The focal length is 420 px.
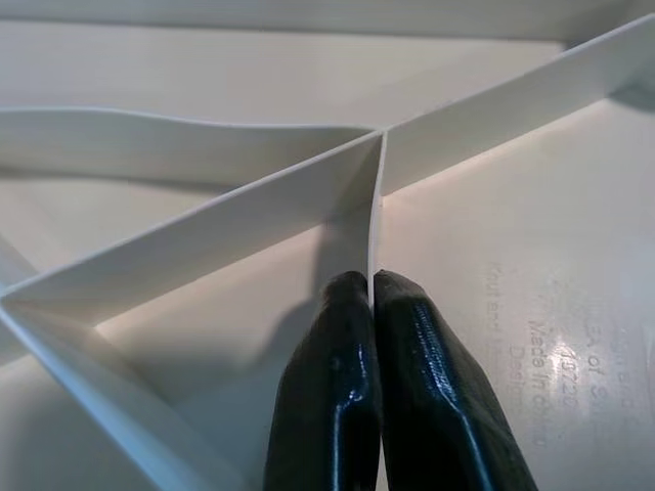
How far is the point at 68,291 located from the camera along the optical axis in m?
0.102

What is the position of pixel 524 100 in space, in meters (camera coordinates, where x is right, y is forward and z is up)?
(0.056, 0.119, 0.042)

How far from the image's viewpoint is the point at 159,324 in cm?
12.0

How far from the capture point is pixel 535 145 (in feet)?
0.453

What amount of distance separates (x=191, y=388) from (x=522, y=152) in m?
0.125

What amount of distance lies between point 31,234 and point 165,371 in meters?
0.072

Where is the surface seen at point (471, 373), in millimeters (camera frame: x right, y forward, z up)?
(22, 66, -21)

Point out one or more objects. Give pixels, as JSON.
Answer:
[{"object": "thin rib", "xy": [375, 215]}]

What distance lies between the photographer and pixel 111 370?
4.20 inches

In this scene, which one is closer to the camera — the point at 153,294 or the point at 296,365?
the point at 296,365

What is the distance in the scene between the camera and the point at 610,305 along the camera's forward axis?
109 millimetres

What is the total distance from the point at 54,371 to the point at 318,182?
7.8 cm

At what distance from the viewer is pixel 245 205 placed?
0.106 meters

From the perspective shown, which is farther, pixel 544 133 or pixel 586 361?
pixel 544 133

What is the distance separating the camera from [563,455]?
0.093 m

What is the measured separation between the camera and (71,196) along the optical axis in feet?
0.470

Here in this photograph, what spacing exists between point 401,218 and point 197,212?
6.0 cm
